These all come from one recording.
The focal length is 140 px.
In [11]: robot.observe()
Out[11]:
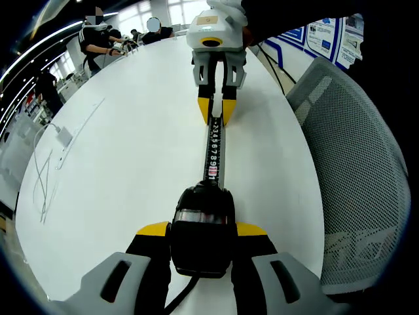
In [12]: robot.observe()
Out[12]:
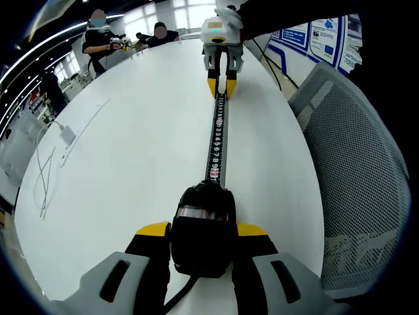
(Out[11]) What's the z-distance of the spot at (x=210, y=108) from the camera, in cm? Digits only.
22.9
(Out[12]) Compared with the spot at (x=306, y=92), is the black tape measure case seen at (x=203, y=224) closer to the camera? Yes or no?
Yes.
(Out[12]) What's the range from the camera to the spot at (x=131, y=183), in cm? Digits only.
19.5
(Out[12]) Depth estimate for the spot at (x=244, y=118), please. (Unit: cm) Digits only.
26.0
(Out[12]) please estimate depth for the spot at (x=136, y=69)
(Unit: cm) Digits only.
56.6
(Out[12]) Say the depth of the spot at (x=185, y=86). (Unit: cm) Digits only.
35.8
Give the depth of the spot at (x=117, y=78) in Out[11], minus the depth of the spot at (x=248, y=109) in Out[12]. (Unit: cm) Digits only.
19.0
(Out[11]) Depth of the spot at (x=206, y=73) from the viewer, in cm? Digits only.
19.6
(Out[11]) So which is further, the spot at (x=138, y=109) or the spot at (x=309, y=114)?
spot at (x=138, y=109)
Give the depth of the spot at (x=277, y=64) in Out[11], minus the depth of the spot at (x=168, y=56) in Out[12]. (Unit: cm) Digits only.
161.0
